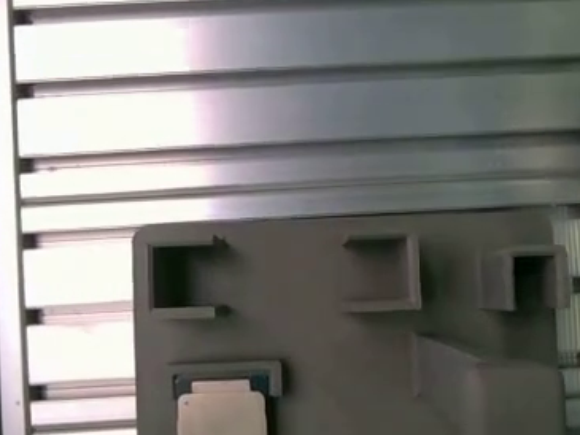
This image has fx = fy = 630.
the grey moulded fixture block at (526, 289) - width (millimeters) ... 43
